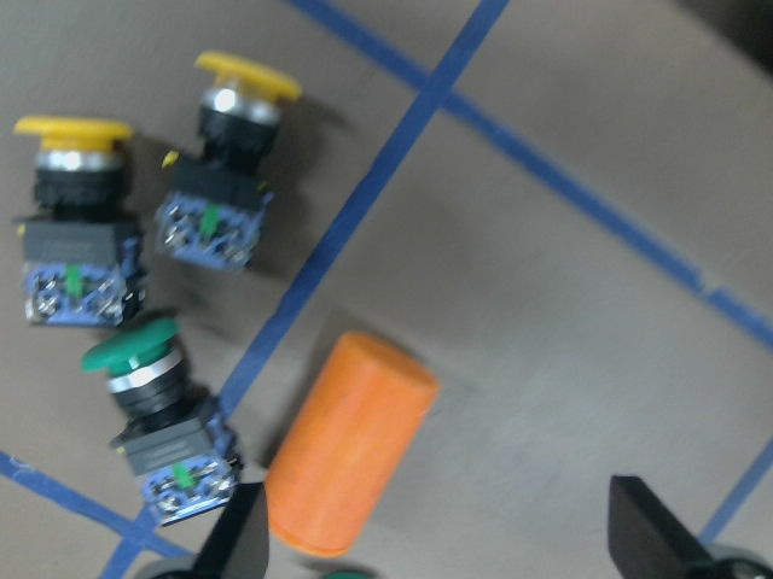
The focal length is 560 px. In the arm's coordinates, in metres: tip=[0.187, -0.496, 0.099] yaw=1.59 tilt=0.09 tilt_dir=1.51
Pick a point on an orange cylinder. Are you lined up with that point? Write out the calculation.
Orange cylinder: at (371, 397)
Where the gripper would land: (409, 421)
Error right in the picture ≈ -0.014 m
Error up in the picture ≈ 0.011 m
Picture right, in the arm's axes = (cos(yaw), sin(yaw)) = (cos(1.59), sin(1.59)) = (-0.019, 1.000)
Picture up, in the arm's axes = (-sin(yaw), cos(yaw)) = (-1.000, -0.019)
Move = error right × picture right + error up × picture up = -0.014 × (-0.019, 1.000) + 0.011 × (-1.000, -0.019) = (-0.011, -0.014) m
New position = tip + move = (0.187, -0.496) + (-0.011, -0.014) = (0.176, -0.510) m
Distance to move = √((-0.011)² + (-0.014)²) = 0.018 m
Lined up (within 0.02 m)? 0.018 < 0.02, so yes
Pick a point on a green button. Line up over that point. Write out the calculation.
Green button: at (129, 350)
Where the gripper would land: (409, 421)
Error right in the picture ≈ -0.104 m
Error up in the picture ≈ 0.031 m
Picture right, in the arm's axes = (cos(yaw), sin(yaw)) = (cos(1.59), sin(1.59)) = (-0.019, 1.000)
Picture up, in the arm's axes = (-sin(yaw), cos(yaw)) = (-1.000, -0.019)
Move = error right × picture right + error up × picture up = -0.104 × (-0.019, 1.000) + 0.031 × (-1.000, -0.019) = (-0.029, -0.105) m
New position = tip + move = (0.187, -0.496) + (-0.029, -0.105) = (0.158, -0.601) m
Distance to move = √((-0.029)² + (-0.105)²) = 0.109 m
Lined up to begin with (within 0.02 m)? 0.109 ≥ 0.02, so no
